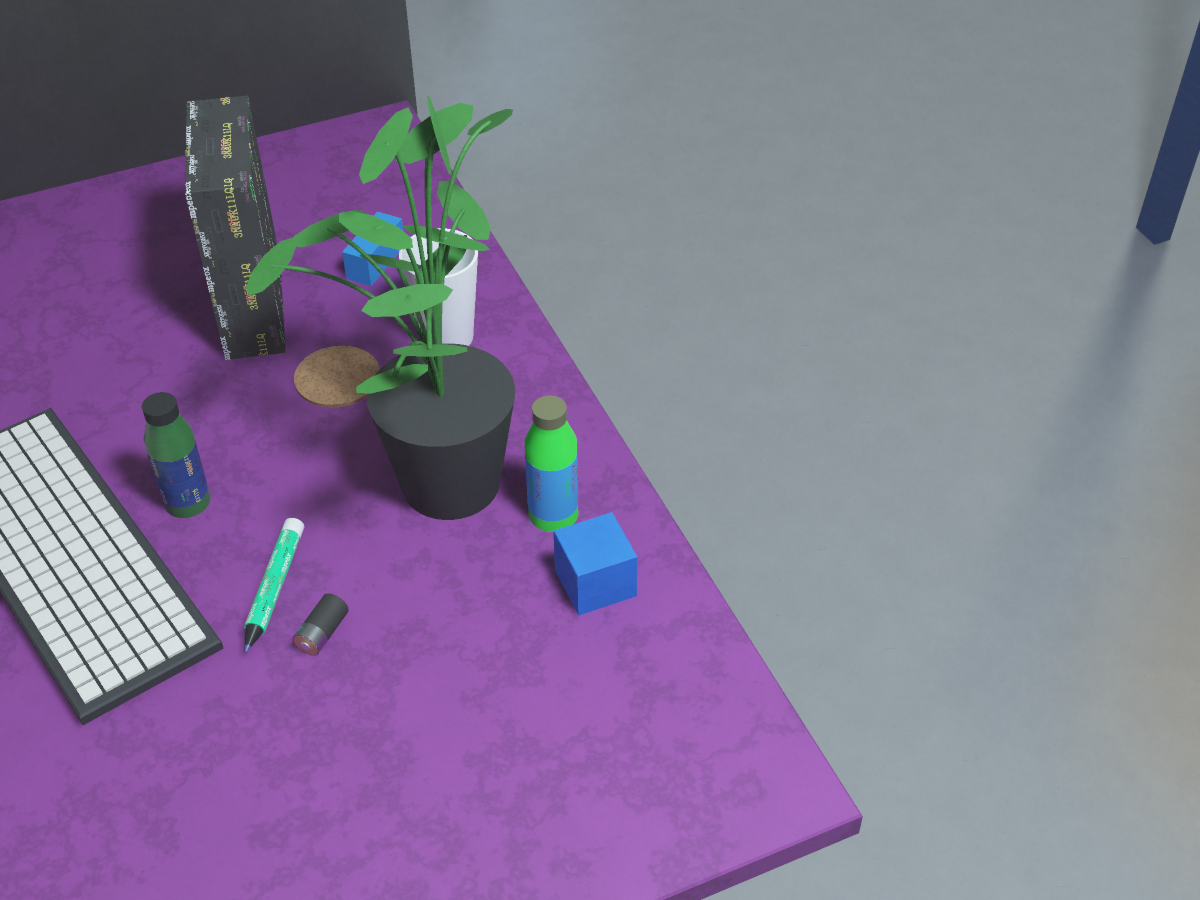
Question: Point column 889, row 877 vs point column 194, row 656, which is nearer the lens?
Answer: Point column 194, row 656.

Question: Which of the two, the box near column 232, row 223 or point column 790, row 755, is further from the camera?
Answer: The box near column 232, row 223.

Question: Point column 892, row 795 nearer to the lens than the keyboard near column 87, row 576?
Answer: No.

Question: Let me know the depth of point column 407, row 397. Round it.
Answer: 1.4 m.

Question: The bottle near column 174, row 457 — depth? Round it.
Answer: 1.4 m.

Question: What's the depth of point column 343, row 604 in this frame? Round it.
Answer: 1.4 m.

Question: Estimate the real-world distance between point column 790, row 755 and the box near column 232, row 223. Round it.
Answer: 0.7 m.

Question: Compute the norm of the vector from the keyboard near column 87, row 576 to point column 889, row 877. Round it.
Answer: 1.0 m.

